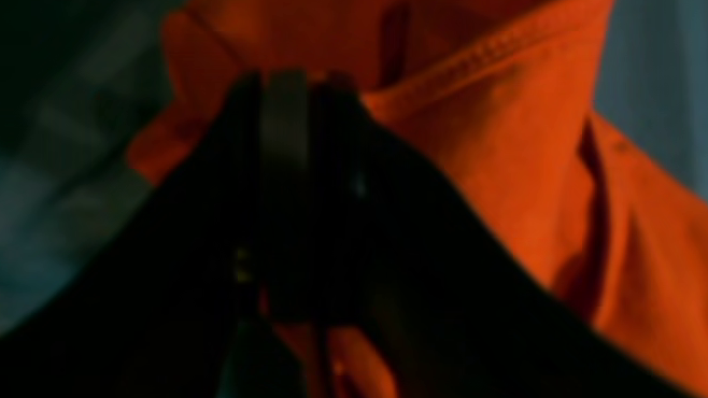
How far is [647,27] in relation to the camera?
0.22 metres

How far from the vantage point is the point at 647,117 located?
0.21 m

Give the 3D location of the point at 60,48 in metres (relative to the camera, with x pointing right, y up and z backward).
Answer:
(-0.114, 0.058, -0.216)

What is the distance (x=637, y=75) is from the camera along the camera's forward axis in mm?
215

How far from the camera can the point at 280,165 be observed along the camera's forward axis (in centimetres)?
8.9

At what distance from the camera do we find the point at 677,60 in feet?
0.71

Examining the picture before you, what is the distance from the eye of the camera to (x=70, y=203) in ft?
0.70

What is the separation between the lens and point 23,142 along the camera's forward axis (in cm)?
21.4

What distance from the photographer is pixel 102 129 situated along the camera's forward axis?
0.21 meters

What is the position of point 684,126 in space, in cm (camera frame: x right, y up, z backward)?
(11.5, 2.6, -21.4)

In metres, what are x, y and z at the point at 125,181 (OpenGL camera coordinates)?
(-0.086, 0.007, -0.215)

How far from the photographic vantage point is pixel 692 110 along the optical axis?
214 millimetres
